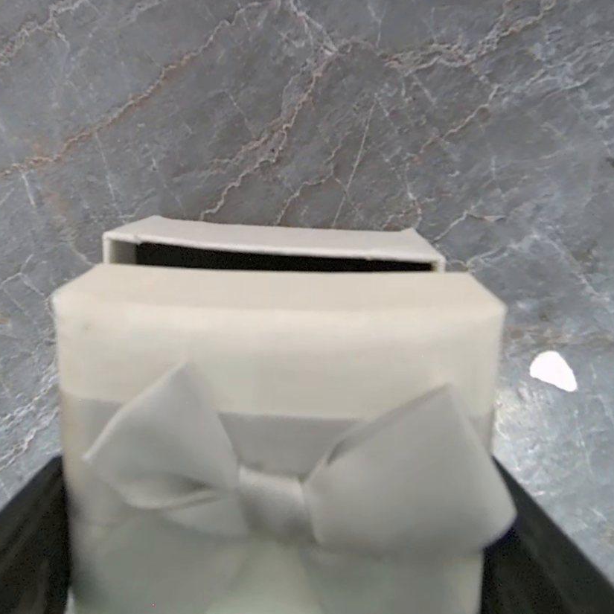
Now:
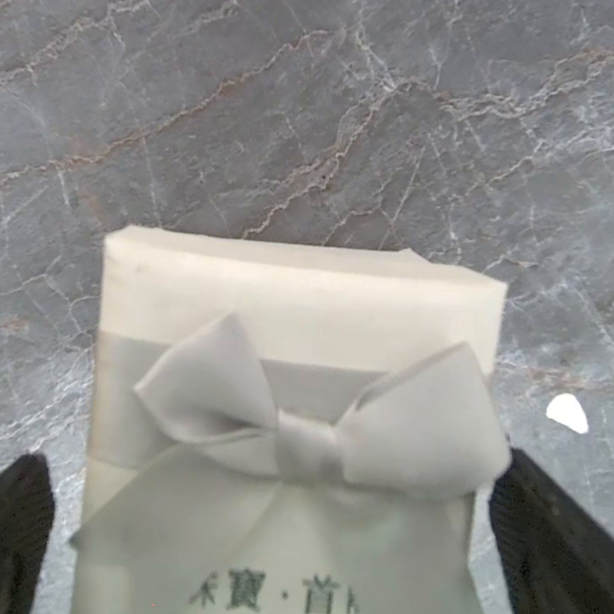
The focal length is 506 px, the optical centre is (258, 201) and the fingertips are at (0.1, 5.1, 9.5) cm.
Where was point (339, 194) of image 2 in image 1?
[290, 166]
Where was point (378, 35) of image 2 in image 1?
out of view
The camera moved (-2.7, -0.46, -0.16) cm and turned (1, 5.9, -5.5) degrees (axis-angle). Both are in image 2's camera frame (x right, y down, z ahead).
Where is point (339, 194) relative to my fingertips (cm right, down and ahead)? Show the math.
Match in image 1: (290, 166)
Lens distortion: small
Without the rotation = (290, 166) rotated by (-1, -5.9, 5.5) degrees = (241, 176)
Shift in x = 241 − 339 = -98 px
Pixels from centre = 241 − 258 = -17 px
Depth = (focal length × move right − pixels from centre × move ahead) / shift = (506 × (-2.7) − (-17) × (-0.16)) / (-98) = (-1366.2 − 2.72) / (-98) = -1368.92 / (-98) = 14.0 cm
Right of the camera = (x − centre x) × depth / focal length = (339 − 258) × 14.0 / 506 = 2.2 cm
Down from the camera = (y − centre y) × depth / focal length = (194 − 201) × 14.0 / 506 = -0.2 cm
Offset = (right, down, depth) − fingertips = (2.2, -0.2, 14.0) − (0.1, 5.1, 9.5) = (2.1, -5.3, 4.5) cm
Between the fingers? no
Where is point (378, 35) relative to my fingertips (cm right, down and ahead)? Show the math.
Match in image 1: out of view, so can't triangulate
Depth by eye ≈ 13.6 cm
Right of the camera ≈ 3.2 cm
Down from the camera ≈ -4.2 cm
Offset = (right, down, depth) − fingertips = (3.2, -4.2, 13.6) − (0.1, 5.1, 9.5) = (3.1, -9.3, 4.1) cm
Between the fingers? no
